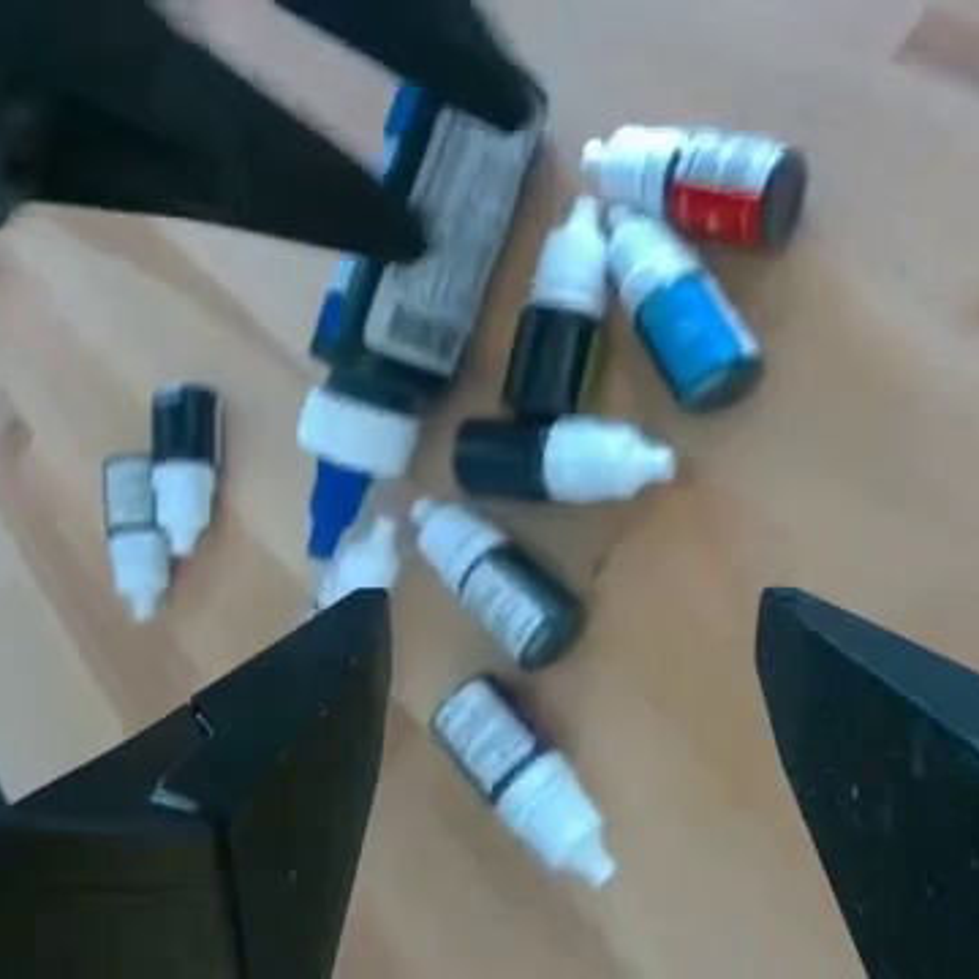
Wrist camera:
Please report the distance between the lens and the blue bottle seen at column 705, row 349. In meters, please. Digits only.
0.171
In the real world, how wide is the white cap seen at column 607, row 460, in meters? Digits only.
0.016
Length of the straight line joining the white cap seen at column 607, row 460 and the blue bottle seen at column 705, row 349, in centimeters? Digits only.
3.0
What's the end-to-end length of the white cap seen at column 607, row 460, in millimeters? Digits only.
27
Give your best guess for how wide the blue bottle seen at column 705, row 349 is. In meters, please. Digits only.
0.017
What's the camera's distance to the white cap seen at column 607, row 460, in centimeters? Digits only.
18.1
